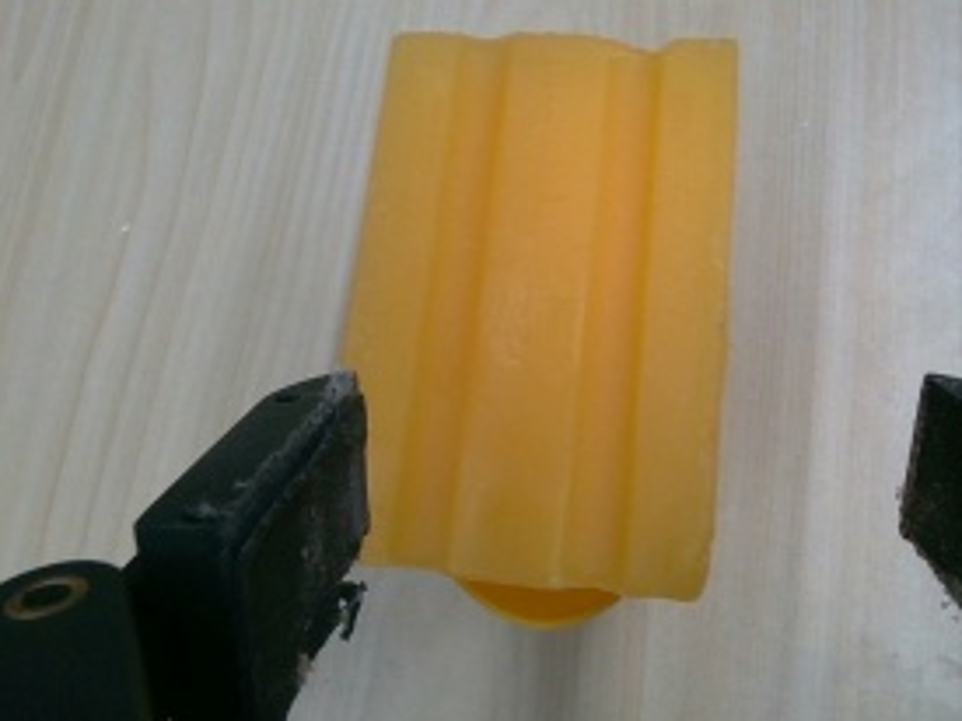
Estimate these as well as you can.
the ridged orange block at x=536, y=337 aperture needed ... 69mm
